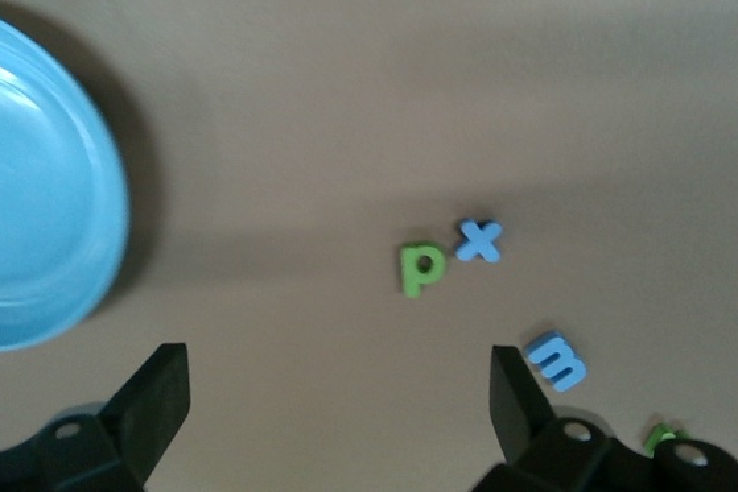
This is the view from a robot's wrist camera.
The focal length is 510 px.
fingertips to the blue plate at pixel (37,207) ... 22.7 cm
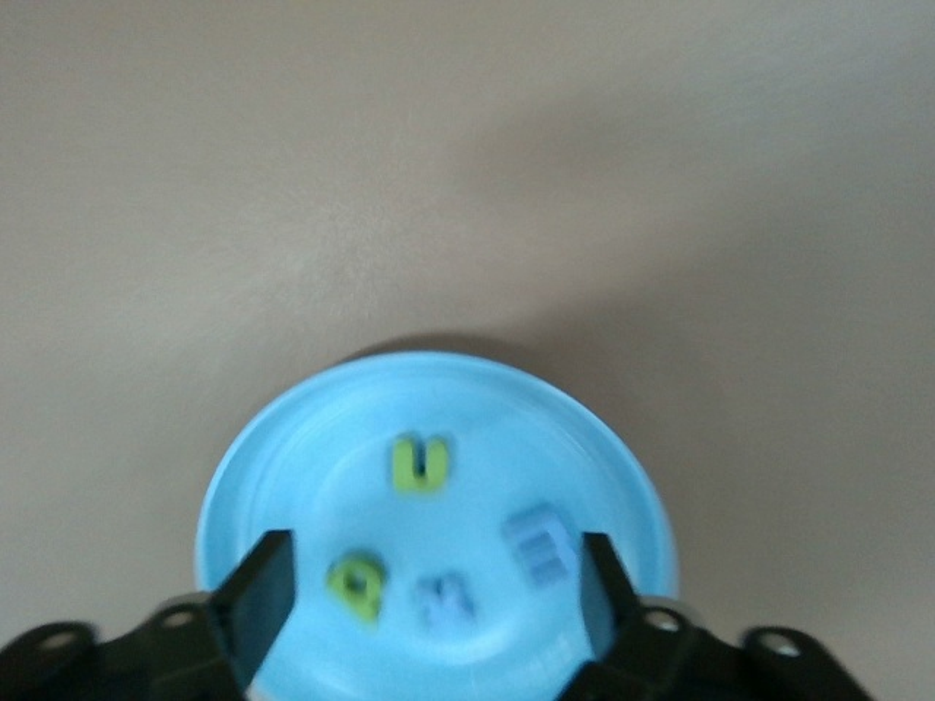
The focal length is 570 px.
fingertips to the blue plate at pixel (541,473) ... 9.4 cm
